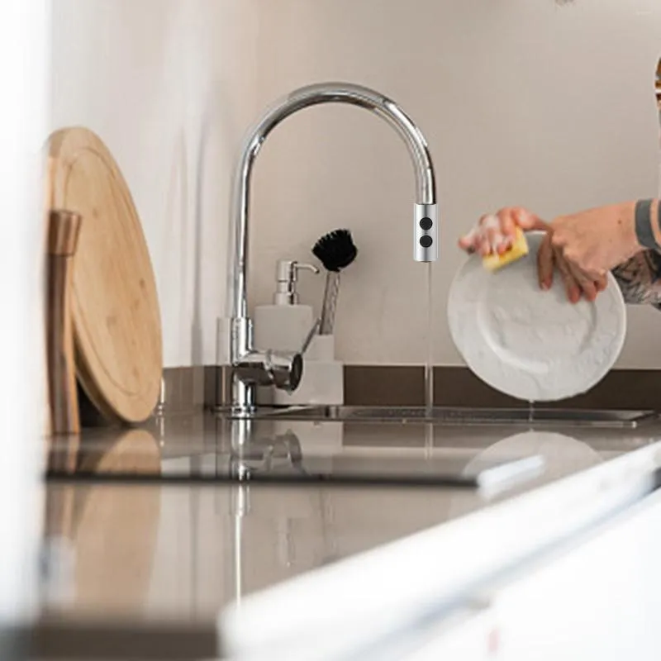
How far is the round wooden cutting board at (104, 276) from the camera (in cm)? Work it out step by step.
Edges: (82, 127), (132, 424)
True size ≈ 37.8 cm
Size in the image = √((132 - 82)² + (424 - 127)²) = 301 px
Focal length ≈ 2250 px
Distance from the camera = focal length × true size / size in the image = 2250 × 37.8 / 301 = 282.6 cm
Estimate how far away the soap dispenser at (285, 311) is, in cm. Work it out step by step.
Edges: (288, 259), (280, 351)
True size ≈ 14.6 cm
Size in the image = √((288 - 280)² + (351 - 259)²) = 92 px
Distance from the camera = focal length × true size / size in the image = 2250 × 14.6 / 92 = 357.1 cm
